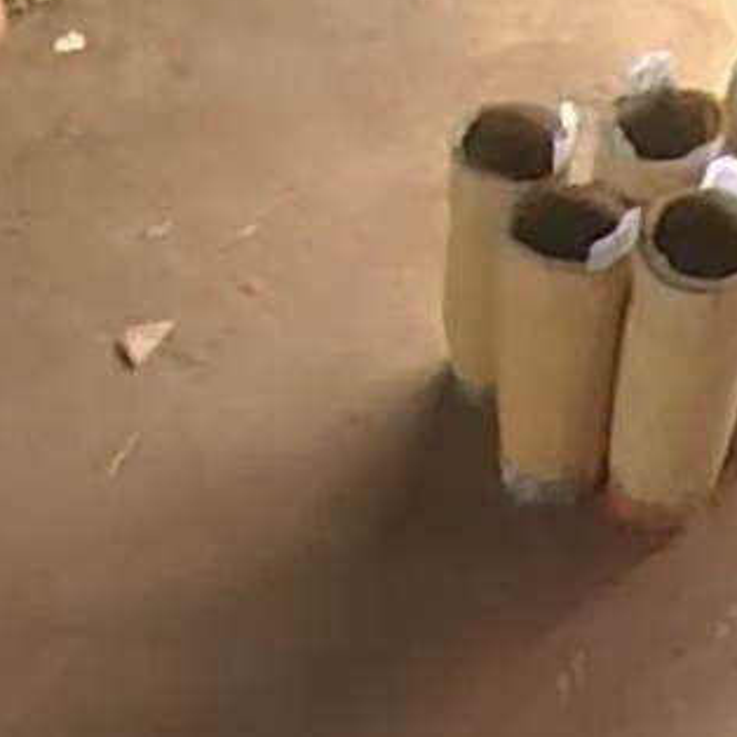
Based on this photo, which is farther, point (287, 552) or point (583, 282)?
point (287, 552)

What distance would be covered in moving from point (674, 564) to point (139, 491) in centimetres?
64.0

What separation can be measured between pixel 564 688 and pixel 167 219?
33.08 inches

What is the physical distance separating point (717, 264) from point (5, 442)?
919 millimetres

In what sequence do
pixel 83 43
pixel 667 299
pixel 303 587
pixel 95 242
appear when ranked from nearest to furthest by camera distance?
pixel 667 299 < pixel 303 587 < pixel 95 242 < pixel 83 43

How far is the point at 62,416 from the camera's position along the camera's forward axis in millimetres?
1891

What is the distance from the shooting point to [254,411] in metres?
1.903

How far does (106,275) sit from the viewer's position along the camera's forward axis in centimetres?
203.0

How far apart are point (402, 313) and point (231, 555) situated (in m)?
0.380

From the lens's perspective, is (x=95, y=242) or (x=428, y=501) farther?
(x=95, y=242)

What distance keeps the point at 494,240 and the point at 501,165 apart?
0.263 ft

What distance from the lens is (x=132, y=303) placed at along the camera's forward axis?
1998 mm

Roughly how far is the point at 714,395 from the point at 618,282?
197 mm

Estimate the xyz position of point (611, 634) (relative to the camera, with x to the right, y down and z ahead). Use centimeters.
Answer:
(27.6, 30.2, 172.3)

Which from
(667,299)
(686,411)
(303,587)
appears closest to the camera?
(667,299)

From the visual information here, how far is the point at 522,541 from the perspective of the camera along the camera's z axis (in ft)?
5.846

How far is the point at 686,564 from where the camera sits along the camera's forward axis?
5.716 feet

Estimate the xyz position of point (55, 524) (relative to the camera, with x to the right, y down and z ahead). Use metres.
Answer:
(-0.371, 0.185, 1.821)

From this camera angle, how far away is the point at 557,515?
5.805ft

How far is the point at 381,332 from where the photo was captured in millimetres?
1932

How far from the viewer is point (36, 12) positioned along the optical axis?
7.610ft

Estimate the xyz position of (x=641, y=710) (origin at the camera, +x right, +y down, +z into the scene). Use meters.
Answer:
(0.303, 0.377, 1.683)

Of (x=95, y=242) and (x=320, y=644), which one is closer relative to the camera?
(x=320, y=644)
